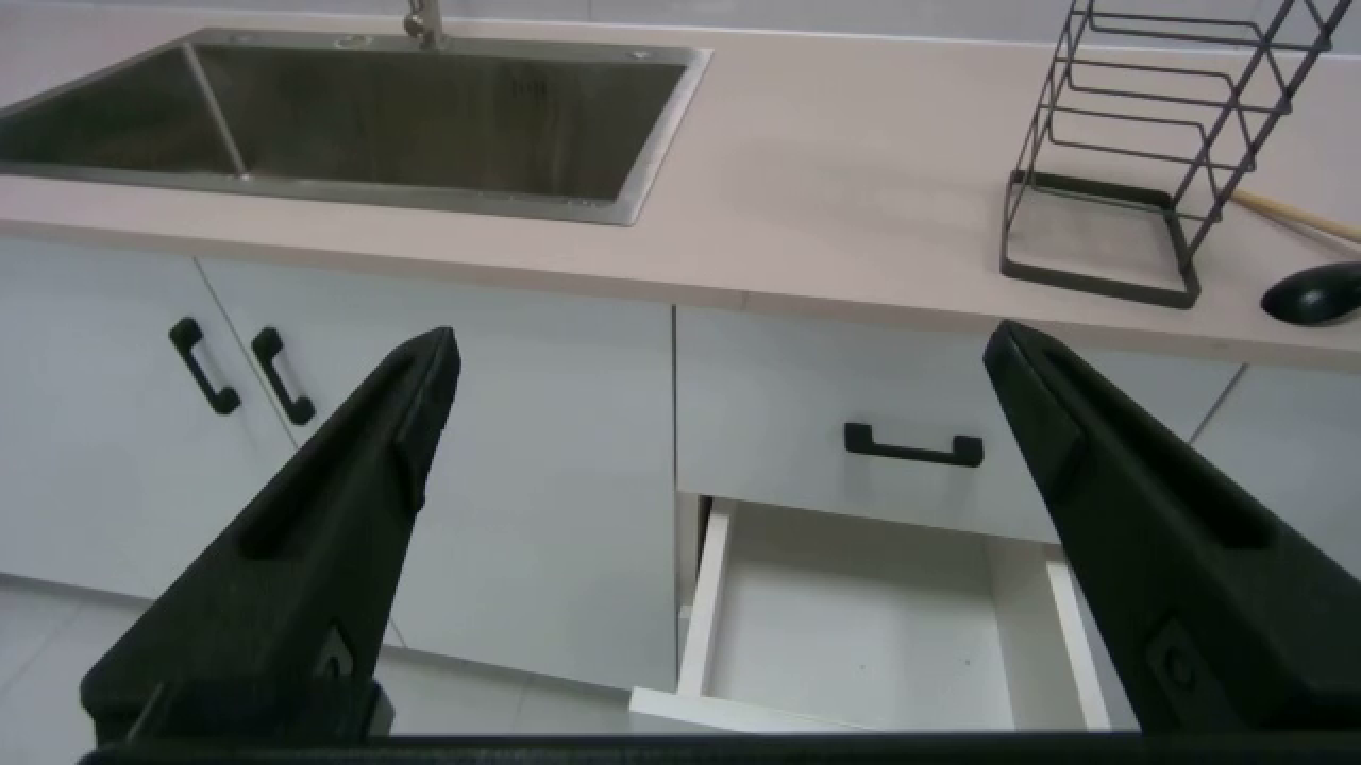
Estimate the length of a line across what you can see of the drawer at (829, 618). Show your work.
Real size ≈ 32.7 cm
Opposite edges: (692, 615), (1081, 624)
Size in pixels = √((1081 − 692)² + (624 − 615)²) = 389 px
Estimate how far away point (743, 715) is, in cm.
49.2
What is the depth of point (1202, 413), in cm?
47.9
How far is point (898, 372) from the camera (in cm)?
49.9
